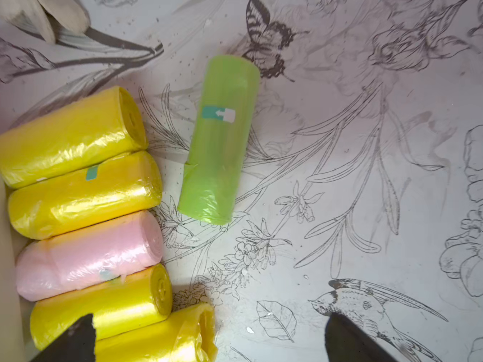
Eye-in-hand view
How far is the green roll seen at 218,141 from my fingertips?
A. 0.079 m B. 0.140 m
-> B.
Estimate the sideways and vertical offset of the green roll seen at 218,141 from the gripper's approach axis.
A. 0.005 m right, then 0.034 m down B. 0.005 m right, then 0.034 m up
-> B.
